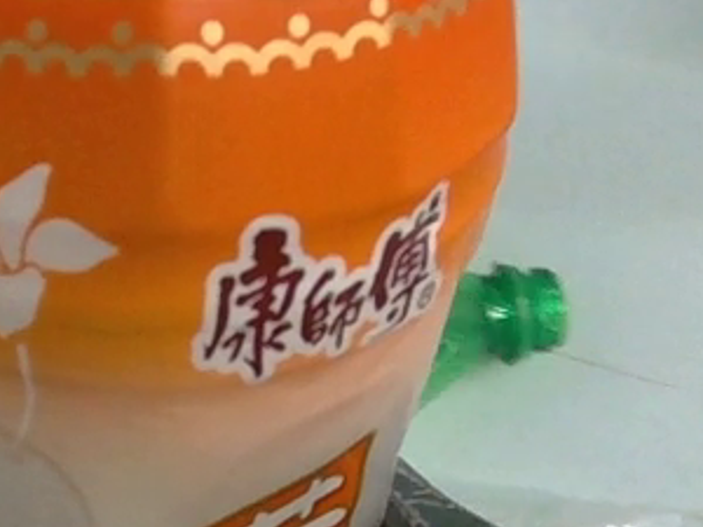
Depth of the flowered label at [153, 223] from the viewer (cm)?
6.3
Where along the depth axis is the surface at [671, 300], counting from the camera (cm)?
34.4
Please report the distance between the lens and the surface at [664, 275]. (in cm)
34.9
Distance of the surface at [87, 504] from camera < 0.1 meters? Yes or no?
yes
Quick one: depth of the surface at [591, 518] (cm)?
31.7
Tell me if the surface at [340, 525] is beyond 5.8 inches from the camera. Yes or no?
no
